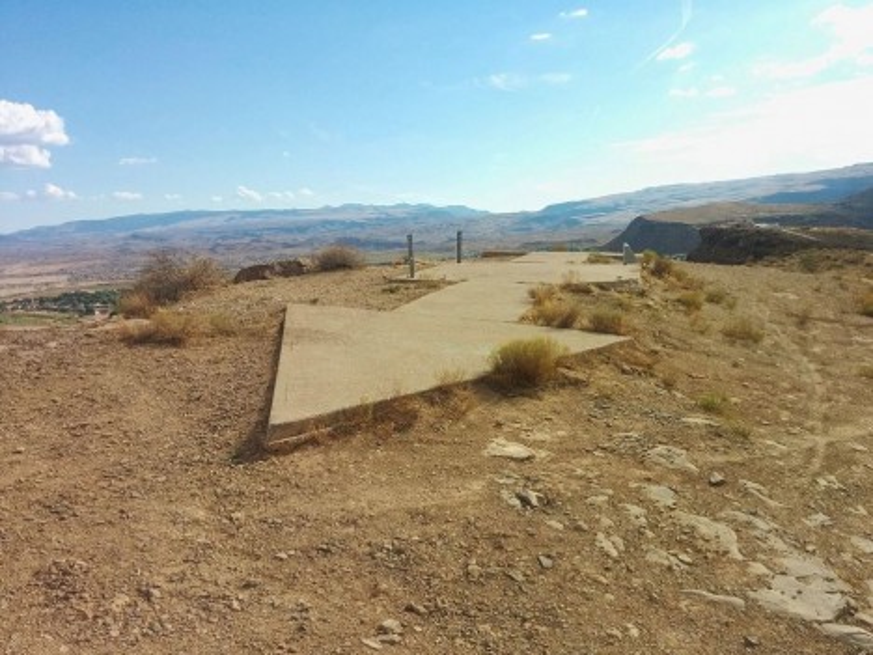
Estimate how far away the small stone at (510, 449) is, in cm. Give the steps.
Opposite edges: (486, 446), (536, 453)
Physical size ≈ 36.6 cm
Size in pixels = √((536 - 486)² + (453 - 446)²) = 50 px
Focal length ≈ 710 px
Depth = focal length × physical size / size in pixels = 710 × 36.6 / 50 = 519.7 cm
